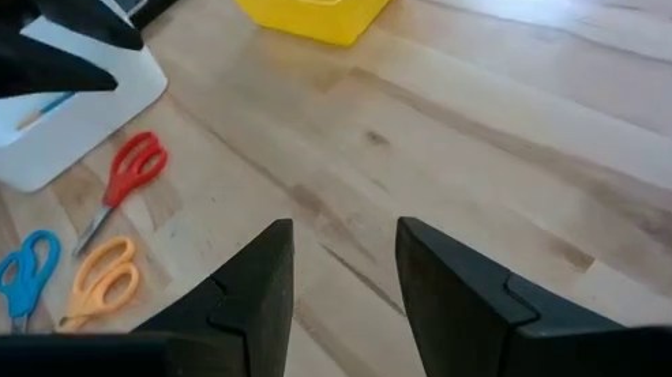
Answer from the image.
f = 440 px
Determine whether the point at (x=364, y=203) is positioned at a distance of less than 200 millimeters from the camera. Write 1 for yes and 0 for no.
0
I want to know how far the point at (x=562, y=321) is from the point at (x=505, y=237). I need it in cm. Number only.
20.4
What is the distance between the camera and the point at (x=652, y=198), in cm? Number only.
24.5
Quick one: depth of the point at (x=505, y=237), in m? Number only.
0.257
